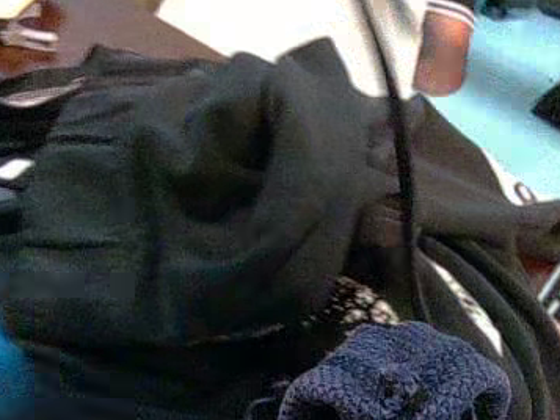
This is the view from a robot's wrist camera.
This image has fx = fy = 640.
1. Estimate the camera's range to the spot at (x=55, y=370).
234 mm
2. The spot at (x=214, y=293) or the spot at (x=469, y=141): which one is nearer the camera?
the spot at (x=214, y=293)
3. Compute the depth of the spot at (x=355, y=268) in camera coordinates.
269 mm
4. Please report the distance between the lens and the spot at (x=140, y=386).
235 mm
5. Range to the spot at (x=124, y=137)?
264 mm
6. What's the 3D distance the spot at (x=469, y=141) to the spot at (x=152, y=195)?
245 mm
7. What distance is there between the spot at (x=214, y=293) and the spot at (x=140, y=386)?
43 mm
